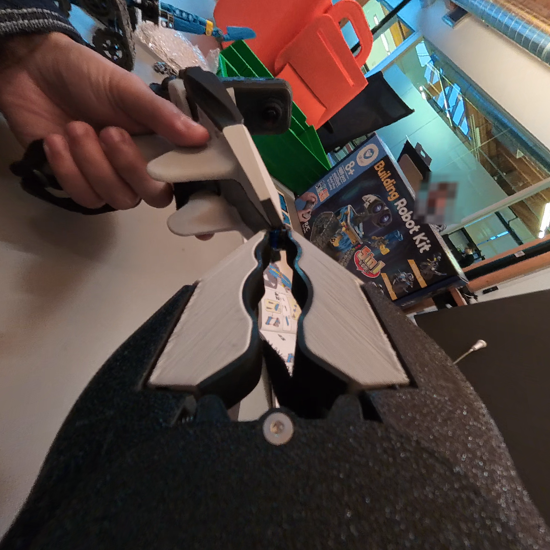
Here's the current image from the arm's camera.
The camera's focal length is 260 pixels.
Q: Judging by depth only, is the surface at (x=256, y=182) nearer to the viewer than the surface at (x=214, y=313)? Yes or no?
A: no
Q: Looking from the camera, how much further away is the surface at (x=478, y=341) than the surface at (x=473, y=542)?
A: 32.7 centimetres
Q: Determine the distance from the surface at (x=370, y=309) to the surface at (x=155, y=469).
A: 6.7 centimetres
